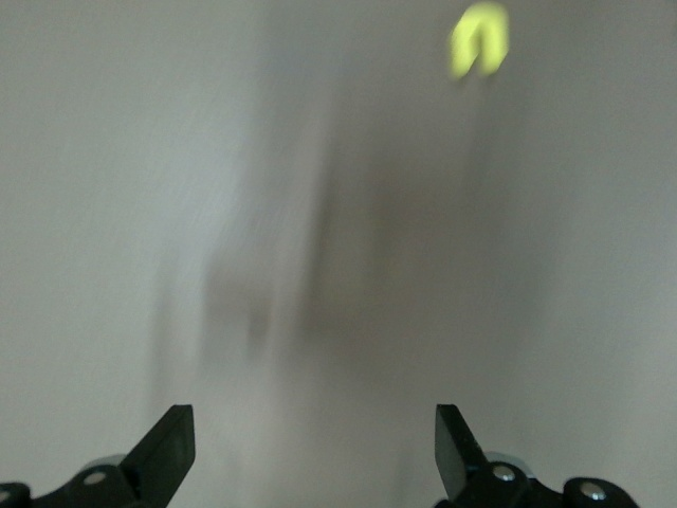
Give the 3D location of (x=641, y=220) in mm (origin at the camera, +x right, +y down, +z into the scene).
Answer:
(159, -20, 215)

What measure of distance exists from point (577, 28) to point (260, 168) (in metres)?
0.166

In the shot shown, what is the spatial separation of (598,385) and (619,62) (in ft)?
0.561

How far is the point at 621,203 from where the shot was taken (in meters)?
0.213

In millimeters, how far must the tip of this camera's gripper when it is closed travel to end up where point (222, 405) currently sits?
71

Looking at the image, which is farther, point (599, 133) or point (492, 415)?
point (492, 415)

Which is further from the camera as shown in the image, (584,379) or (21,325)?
(584,379)

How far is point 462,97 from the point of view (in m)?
0.196

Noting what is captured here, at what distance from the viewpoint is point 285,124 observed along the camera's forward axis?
0.623 feet

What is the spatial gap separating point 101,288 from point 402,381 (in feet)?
0.518

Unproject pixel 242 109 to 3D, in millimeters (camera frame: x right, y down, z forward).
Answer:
(-45, -68, 187)

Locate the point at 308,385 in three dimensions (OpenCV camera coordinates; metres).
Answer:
(-0.017, 0.066, 0.213)

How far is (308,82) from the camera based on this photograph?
18.8cm

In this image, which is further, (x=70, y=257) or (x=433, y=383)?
(x=433, y=383)

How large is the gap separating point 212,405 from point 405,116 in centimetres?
17.4

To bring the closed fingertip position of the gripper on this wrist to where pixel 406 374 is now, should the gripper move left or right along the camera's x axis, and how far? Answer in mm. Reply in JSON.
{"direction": "right", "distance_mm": 45}

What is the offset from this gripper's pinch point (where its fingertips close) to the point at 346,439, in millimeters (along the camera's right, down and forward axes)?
(13, 36, 57)

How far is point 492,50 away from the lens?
0.618 feet

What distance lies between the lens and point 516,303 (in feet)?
0.711

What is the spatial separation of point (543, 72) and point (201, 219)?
0.179 metres

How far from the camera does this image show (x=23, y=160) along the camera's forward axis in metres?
0.182

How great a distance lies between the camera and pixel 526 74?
0.645 ft

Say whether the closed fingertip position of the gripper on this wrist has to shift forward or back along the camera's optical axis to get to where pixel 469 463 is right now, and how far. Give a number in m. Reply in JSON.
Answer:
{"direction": "back", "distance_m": 0.051}

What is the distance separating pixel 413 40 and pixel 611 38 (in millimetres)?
99

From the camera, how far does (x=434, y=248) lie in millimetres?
207
